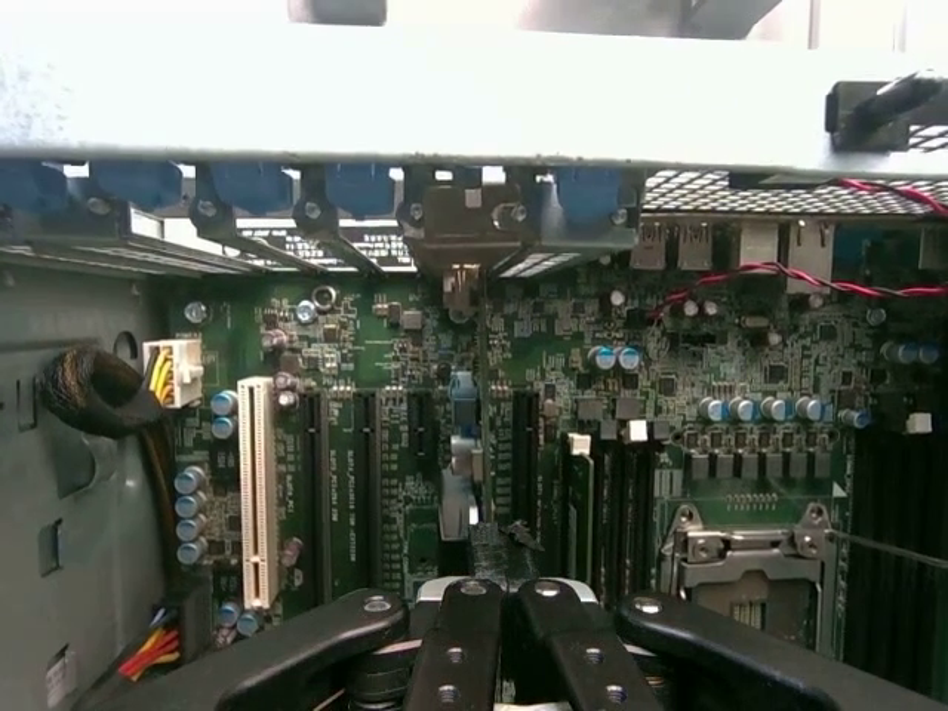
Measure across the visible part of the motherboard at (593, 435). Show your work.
Actual size ≈ 27.3 cm
Edge pixels: (177, 428), (855, 441)
Size in pixels = √((855 − 177)² + (441 − 428)²) = 678 px
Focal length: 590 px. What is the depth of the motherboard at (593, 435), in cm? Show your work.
Distance from the camera = focal length × actual size / size in pixels = 590 × 27.3 / 678 = 23.8 cm
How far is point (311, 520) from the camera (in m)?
0.23
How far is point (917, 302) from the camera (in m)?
0.24
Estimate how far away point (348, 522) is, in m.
0.23
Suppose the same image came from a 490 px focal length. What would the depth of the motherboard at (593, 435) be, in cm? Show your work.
Distance from the camera = focal length × actual size / size in pixels = 490 × 27.3 / 678 = 19.7 cm
